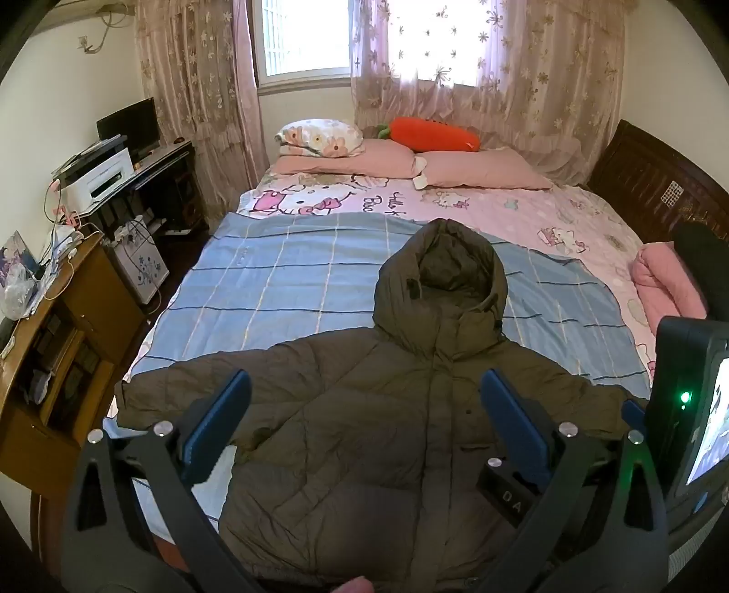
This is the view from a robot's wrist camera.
Looking at this photo, what's the depth of point 549,215, in cm? Round it. 96
Point 449,511 — depth, in cm? Round it. 31
How far away from the viewer does point 493,137 sit, in cm? Round it. 128
Roughly how far is point 391,379 from point 274,465 in the actual scene, in cm? Round it. 25
Given 68 cm, is point 391,379 nearer the camera than that? Yes.
